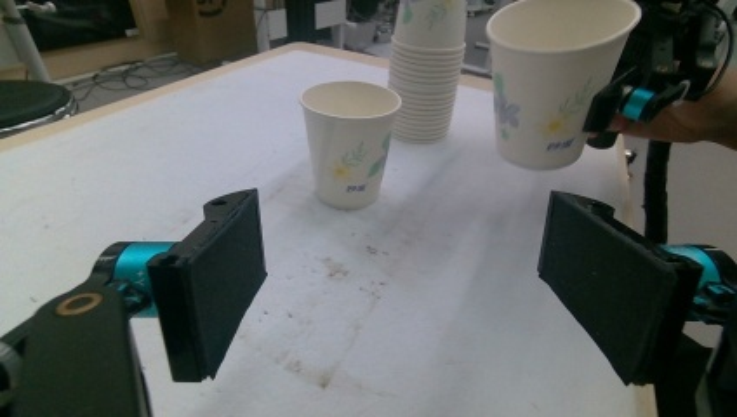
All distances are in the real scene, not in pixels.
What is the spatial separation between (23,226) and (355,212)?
9.07 inches

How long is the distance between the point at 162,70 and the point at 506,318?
2.57 metres

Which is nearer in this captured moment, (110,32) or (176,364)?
(176,364)

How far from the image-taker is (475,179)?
34.5 cm

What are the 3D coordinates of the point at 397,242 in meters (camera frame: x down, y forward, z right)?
(0.025, 0.269, 0.021)

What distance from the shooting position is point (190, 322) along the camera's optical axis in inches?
2.73

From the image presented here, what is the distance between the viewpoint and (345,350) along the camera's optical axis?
0.20 meters

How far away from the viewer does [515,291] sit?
239 mm

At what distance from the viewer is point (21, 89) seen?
3.110ft

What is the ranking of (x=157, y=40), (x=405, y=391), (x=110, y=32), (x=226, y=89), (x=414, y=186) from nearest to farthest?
(x=405, y=391) < (x=414, y=186) < (x=226, y=89) < (x=110, y=32) < (x=157, y=40)

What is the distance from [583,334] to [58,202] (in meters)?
0.37

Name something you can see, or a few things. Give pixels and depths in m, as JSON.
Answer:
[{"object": "standing cup", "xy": [350, 138], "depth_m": 0.251}, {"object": "held cup", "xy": [557, 82], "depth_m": 0.187}]

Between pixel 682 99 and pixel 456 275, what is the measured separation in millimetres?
164

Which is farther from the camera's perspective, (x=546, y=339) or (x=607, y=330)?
(x=546, y=339)

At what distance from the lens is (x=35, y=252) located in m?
0.24

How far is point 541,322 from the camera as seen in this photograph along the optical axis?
0.22 meters

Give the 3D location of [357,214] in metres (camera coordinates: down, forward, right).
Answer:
(0.006, 0.292, -0.008)

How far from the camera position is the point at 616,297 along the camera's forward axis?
7.4cm
